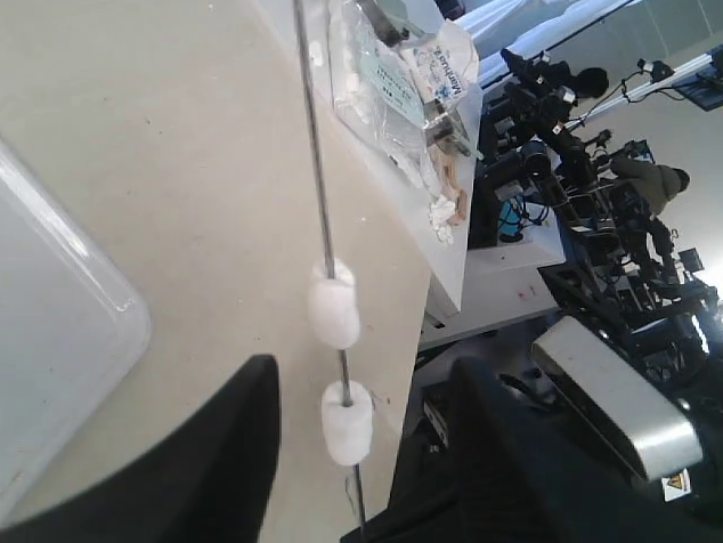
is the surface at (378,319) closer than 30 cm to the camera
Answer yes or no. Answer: no
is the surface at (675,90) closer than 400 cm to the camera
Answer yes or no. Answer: yes
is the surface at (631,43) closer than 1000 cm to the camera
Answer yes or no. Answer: yes
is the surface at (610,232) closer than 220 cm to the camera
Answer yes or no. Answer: yes
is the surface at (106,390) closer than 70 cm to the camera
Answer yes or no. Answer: yes
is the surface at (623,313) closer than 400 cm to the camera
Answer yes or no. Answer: yes
